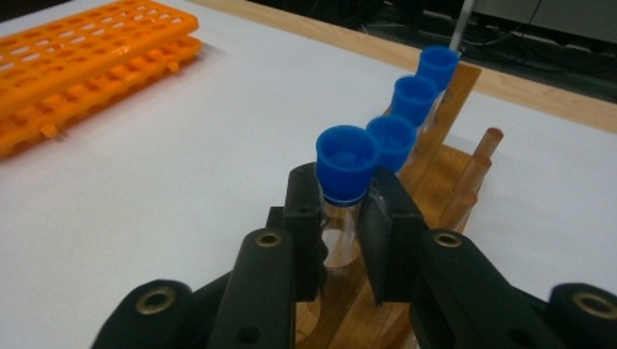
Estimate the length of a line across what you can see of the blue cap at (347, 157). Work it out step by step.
Actual size ≈ 1.9 cm
Endpoints: (347, 125), (347, 205)
Size in the image = 205 − 125 = 80 px
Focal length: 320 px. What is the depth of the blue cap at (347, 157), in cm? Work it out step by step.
Distance = focal length × actual size / size in the image = 320 × 1.9 / 80 = 7.6 cm
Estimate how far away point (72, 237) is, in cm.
21.9
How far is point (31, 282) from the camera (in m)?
0.20
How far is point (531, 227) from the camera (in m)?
0.22
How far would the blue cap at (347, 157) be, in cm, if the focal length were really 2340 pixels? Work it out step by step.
Distance = focal length × actual size / size in the image = 2340 × 1.9 / 80 = 55.6 cm
